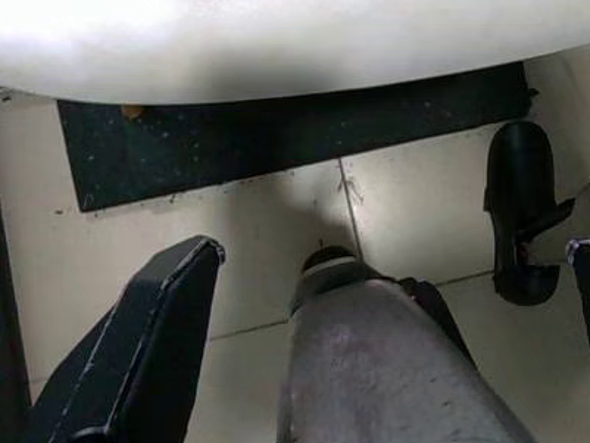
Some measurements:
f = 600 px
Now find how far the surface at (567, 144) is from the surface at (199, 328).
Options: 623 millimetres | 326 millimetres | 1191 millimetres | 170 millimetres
623 millimetres
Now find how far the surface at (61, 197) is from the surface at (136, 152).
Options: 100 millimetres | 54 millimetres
100 millimetres
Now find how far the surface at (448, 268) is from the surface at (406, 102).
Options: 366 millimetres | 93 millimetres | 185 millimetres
185 millimetres
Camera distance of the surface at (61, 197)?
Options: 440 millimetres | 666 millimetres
666 millimetres
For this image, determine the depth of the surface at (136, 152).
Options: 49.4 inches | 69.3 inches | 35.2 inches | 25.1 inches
25.1 inches
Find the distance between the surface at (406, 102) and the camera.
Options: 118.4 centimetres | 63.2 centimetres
63.2 centimetres
